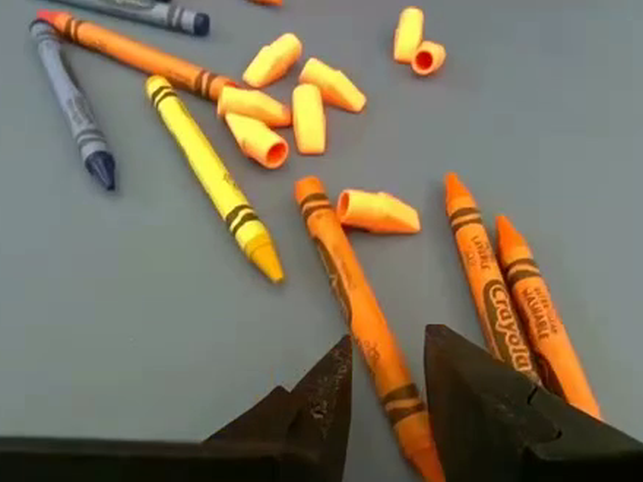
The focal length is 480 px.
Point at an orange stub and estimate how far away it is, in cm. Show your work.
Pixel: (373, 211)
Endpoints: (338, 208), (418, 217)
Apparent size = √((418 − 338)² + (217 − 208)²) = 81 px
Actual size ≈ 2.4 cm
Distance = focal length × actual size ÷ apparent size = 480 × 2.4 ÷ 81 = 14.2 cm
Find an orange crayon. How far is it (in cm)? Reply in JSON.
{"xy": [405, 406], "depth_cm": 10.4}
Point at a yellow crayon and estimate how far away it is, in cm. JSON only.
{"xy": [249, 231], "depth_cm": 12.6}
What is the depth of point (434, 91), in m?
0.185
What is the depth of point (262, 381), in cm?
10.9
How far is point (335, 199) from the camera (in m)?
0.146
